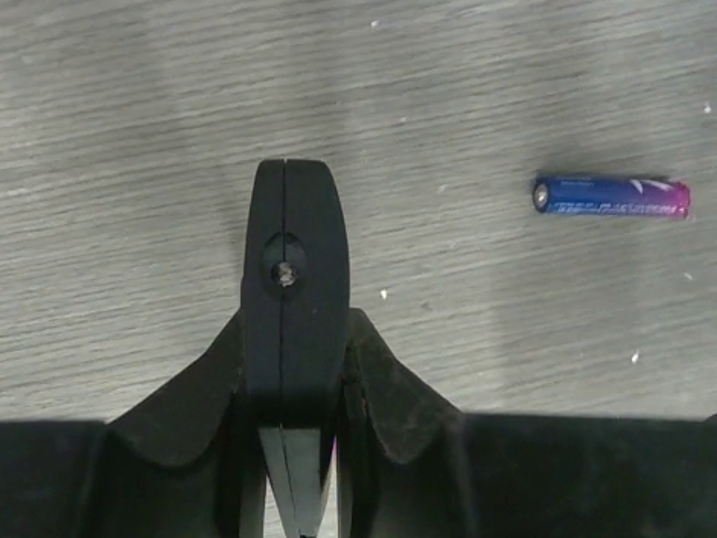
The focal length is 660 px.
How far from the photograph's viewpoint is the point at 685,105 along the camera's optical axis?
186 millimetres

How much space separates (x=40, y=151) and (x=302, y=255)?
0.106 m

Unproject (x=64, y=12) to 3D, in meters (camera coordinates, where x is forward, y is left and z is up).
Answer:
(0.143, 0.067, 0.058)

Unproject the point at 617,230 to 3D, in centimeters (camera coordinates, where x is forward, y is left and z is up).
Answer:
(20.3, -7.8, 1.2)

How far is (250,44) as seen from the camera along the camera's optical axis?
0.508 feet

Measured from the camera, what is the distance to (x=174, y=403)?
0.289 ft

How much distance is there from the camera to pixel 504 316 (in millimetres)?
212

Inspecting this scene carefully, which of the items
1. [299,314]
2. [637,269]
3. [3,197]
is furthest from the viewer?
[637,269]

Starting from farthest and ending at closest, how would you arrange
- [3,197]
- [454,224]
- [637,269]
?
[637,269] → [454,224] → [3,197]

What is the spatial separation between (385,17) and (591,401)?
15.4cm

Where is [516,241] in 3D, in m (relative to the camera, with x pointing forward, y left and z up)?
(0.198, -0.046, 0.008)

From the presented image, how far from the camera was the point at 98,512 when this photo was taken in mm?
37

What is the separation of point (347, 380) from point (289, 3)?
3.80 inches

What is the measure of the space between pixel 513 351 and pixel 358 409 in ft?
0.468

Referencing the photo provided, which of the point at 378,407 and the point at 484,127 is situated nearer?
the point at 378,407

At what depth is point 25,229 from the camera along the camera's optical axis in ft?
0.547

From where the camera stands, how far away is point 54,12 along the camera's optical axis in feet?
0.467

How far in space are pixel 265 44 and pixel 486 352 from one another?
0.121 meters

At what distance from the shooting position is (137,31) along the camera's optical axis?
148 mm

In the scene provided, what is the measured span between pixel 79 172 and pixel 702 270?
19.1 centimetres

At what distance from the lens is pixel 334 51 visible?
0.160 m

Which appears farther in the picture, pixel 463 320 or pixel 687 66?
pixel 463 320

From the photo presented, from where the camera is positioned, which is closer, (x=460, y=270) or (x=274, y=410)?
(x=274, y=410)
